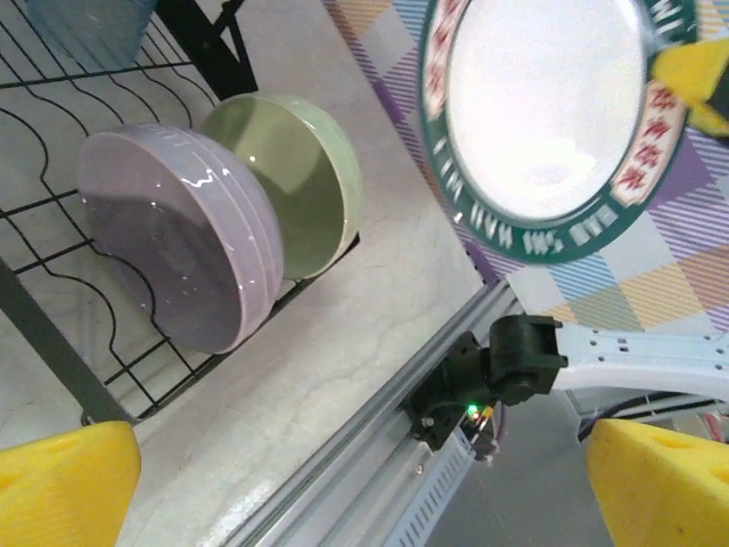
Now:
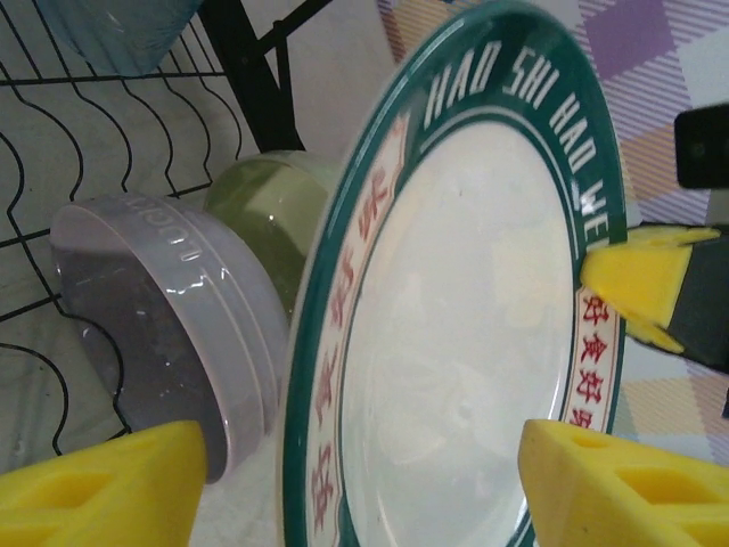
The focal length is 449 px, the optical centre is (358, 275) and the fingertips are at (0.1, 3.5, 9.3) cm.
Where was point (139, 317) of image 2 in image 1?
[157, 245]
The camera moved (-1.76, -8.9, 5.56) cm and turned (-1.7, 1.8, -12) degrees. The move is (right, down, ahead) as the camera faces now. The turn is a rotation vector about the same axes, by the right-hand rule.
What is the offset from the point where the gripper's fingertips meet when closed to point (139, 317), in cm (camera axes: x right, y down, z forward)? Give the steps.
In image 1: (157, 245)
Lens distortion: small
With the camera's turn undone = (157, 245) rotated by (1.7, -1.8, 12) degrees = (151, 188)
Disparity in y = 188 − 317 = -129 px
Pixels from centre = 188 − 275 = -87 px
Depth = (focal length × move down − pixels from centre × move ahead) ÷ disparity = (449 × (-8.9) − (-87) × 5.56) ÷ (-129) = (-3996.1 − (-483.72)) ÷ (-129) = -3512.38 ÷ (-129) = 27.2 cm
Right of the camera = (x − centre x) × depth ÷ focal length = (139 − 358) × 27.2 ÷ 449 = -13.3 cm
Down from the camera = (y − centre y) × depth ÷ focal length = (317 − 275) × 27.2 ÷ 449 = 2.5 cm
From the fingertips = (right, down, depth) − fingertips = (-13.3, 2.5, 27.2) − (0.1, 3.5, 9.3) = (-13.4, -1.0, 17.9) cm
Between the fingers? no
